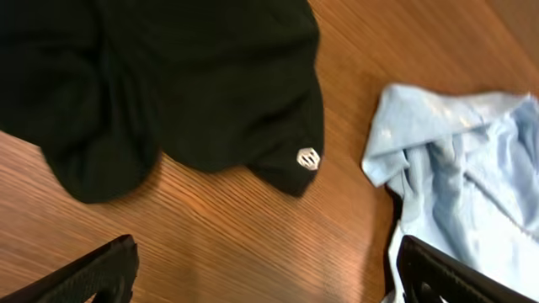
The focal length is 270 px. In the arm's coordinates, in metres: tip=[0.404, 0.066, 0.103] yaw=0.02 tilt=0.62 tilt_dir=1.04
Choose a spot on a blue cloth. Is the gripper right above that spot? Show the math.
Blue cloth: at (451, 152)
Where the gripper would land: (214, 205)
Gap right in the image ≈ 0.220 m
Gap up in the image ≈ 0.045 m
Image right, in the arm's axes = (cos(yaw), sin(yaw)) = (cos(0.02), sin(0.02)) = (1.000, 0.020)
Image up, in the arm's axes = (-sin(yaw), cos(yaw)) = (-0.020, 1.000)
Move = gap right * image right + gap up * image up = 0.220 * (1.000, 0.020) + 0.045 * (-0.020, 1.000) = (0.219, 0.049) m
Goal = tip + move = (0.404, 0.066) + (0.219, 0.049) = (0.623, 0.115) m
Distance to move = sqrt(0.219^2 + 0.049^2) = 0.224 m
Lined up (within 0.02 m)? 0.224 >= 0.02, so no
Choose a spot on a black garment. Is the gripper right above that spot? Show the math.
Black garment: at (137, 75)
Where the gripper would land: (214, 205)
Gap right in the image ≈ -0.051 m
Gap up in the image ≈ 0.081 m
Image right, in the arm's axes = (cos(yaw), sin(yaw)) = (cos(0.02), sin(0.02)) = (1.000, 0.020)
Image up, in the arm's axes = (-sin(yaw), cos(yaw)) = (-0.020, 1.000)
Move = gap right * image right + gap up * image up = -0.051 * (1.000, 0.020) + 0.081 * (-0.020, 1.000) = (-0.053, 0.080) m
Goal = tip + move = (0.404, 0.066) + (-0.053, 0.080) = (0.351, 0.146) m
Distance to move = sqrt((-0.053)^2 + 0.080^2) = 0.096 m
Lined up (within 0.02 m)? 0.096 >= 0.02, so no
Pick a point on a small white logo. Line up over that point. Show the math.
Small white logo: at (307, 156)
Where the gripper would land: (214, 205)
Gap right in the image ≈ 0.069 m
Gap up in the image ≈ 0.038 m
Image right, in the arm's axes = (cos(yaw), sin(yaw)) = (cos(0.02), sin(0.02)) = (1.000, 0.020)
Image up, in the arm's axes = (-sin(yaw), cos(yaw)) = (-0.020, 1.000)
Move = gap right * image right + gap up * image up = 0.069 * (1.000, 0.020) + 0.038 * (-0.020, 1.000) = (0.068, 0.039) m
Goal = tip + move = (0.404, 0.066) + (0.068, 0.039) = (0.472, 0.105) m
Distance to move = sqrt(0.068^2 + 0.039^2) = 0.078 m
Lined up to begin with (within 0.02 m)? 0.078 >= 0.02, so no
